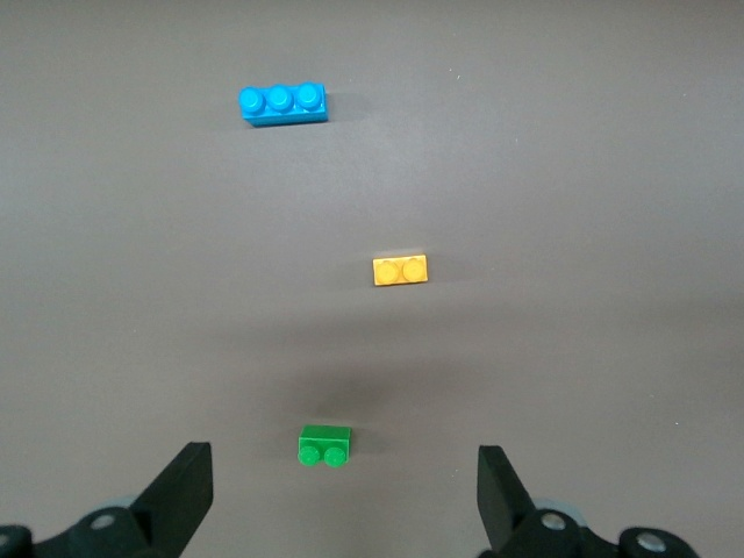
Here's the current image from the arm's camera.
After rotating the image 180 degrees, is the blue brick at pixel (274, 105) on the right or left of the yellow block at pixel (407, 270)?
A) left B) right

B)

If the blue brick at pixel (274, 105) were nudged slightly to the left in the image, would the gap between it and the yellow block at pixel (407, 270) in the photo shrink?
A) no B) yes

A)

